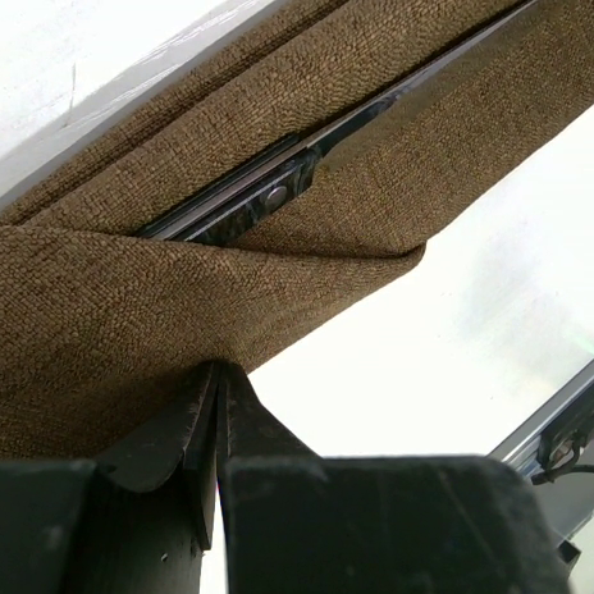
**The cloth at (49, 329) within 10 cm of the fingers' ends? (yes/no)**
Yes

